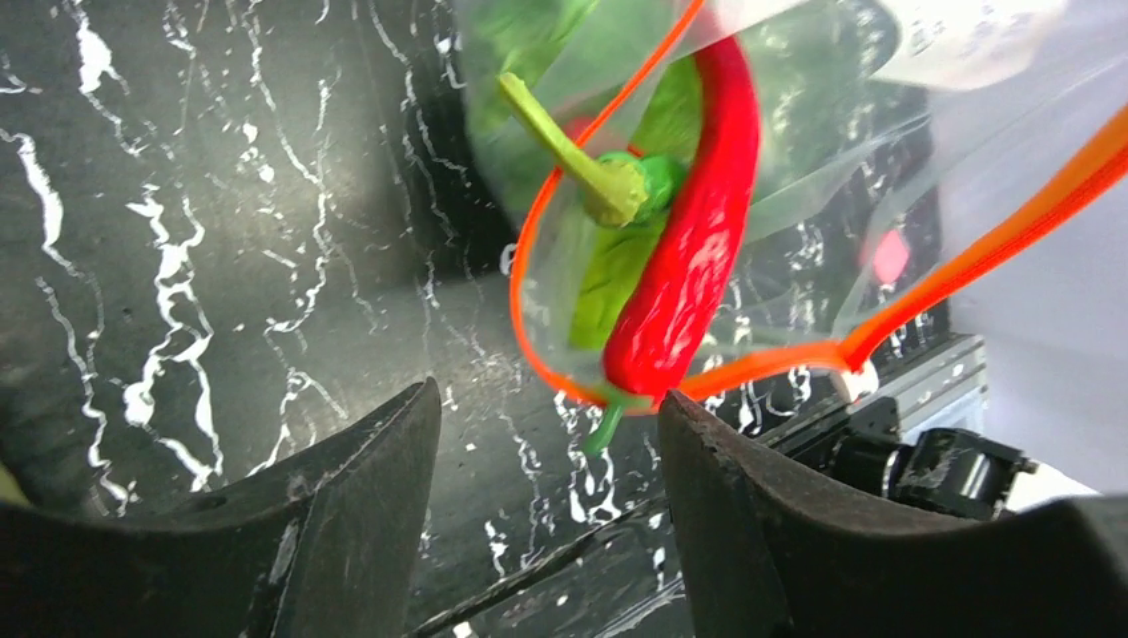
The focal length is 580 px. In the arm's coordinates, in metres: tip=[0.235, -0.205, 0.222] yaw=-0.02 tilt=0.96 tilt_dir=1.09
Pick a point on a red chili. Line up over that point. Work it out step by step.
Red chili: at (668, 313)
Where the gripper would land: (356, 342)
Gap right in the picture ≈ 0.045 m
Gap up in the picture ≈ 0.021 m
Picture right, in the arm's axes = (cos(yaw), sin(yaw)) = (cos(-0.02), sin(-0.02)) = (1.000, -0.020)
Picture up, in the arm's axes = (-sin(yaw), cos(yaw)) = (0.020, 1.000)
Move = gap right * picture right + gap up * picture up = 0.045 * (1.000, -0.020) + 0.021 * (0.020, 1.000) = (0.045, 0.020) m
New position = tip + move = (0.235, -0.205) + (0.045, 0.020) = (0.280, -0.185) m
Distance to move = sqrt(0.045^2 + 0.020^2) = 0.049 m
Lined up before the move (within 0.02 m)? 0.049 >= 0.02, so no
